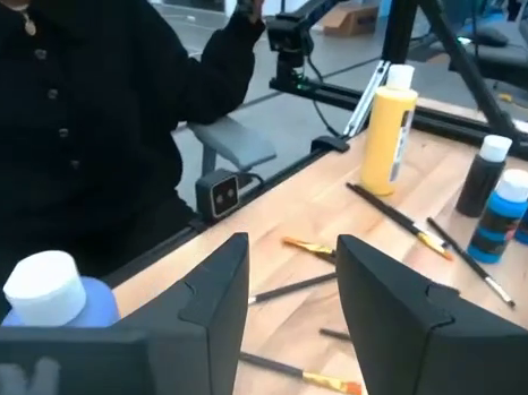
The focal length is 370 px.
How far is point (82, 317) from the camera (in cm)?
16.1
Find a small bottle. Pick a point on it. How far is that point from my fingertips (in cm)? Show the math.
Where the fingertips would meet: at (298, 268), depth: about 10.9 cm
Small bottle: at (507, 207), depth: about 35.2 cm
Forward = object depth - fingertip depth = 35.2 - 10.9 = 24.3 cm
Right of the fingertips: about 22.5 cm
Down from the fingertips: about -1.7 cm
Total distance = sqrt(forward^2 + right^2 + down^2) = sqrt(24.3^2 + 22.5^2 + (-1.7)^2) = 33.2 cm
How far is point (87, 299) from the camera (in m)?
0.166
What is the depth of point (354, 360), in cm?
30.0
